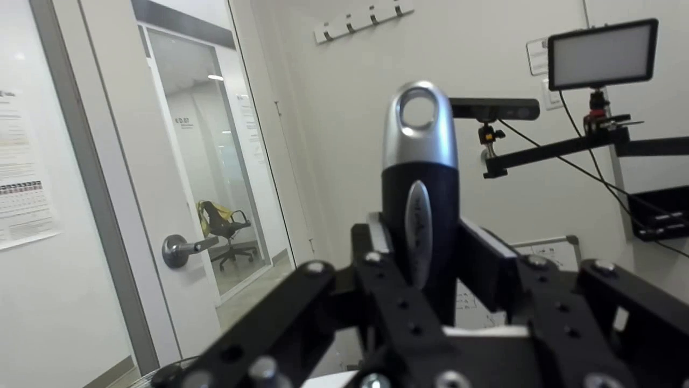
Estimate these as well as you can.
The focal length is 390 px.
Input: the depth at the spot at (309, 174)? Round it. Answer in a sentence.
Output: The range from the camera to the spot at (309, 174) is 2.06 meters.
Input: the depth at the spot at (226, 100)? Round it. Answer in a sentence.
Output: The range from the camera to the spot at (226, 100) is 3.52 meters.
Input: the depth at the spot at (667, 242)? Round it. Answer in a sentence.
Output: The range from the camera to the spot at (667, 242) is 1.69 meters.
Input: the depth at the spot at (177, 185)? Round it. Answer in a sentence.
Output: The range from the camera to the spot at (177, 185) is 1.13 meters.
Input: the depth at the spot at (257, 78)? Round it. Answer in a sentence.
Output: The range from the camera to the spot at (257, 78) is 1.99 meters.
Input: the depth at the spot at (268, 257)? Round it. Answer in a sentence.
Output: The range from the camera to the spot at (268, 257) is 3.95 meters.
